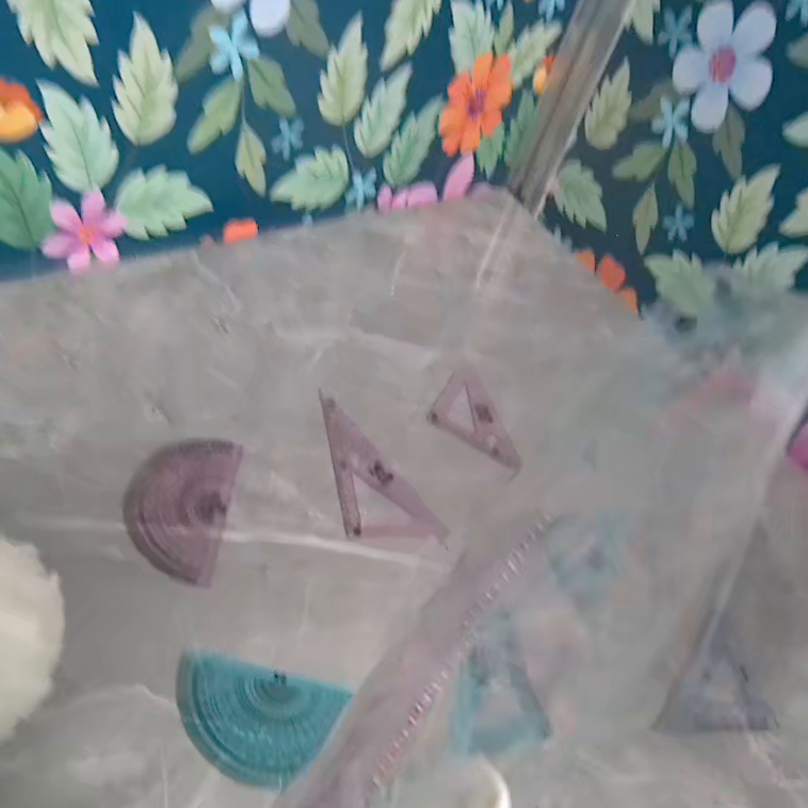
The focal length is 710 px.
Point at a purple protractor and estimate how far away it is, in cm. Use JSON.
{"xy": [176, 501], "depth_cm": 41.6}
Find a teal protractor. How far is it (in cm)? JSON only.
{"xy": [254, 714], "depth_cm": 35.5}
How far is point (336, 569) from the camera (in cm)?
41.9
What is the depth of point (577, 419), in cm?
55.9
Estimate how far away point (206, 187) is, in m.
0.555
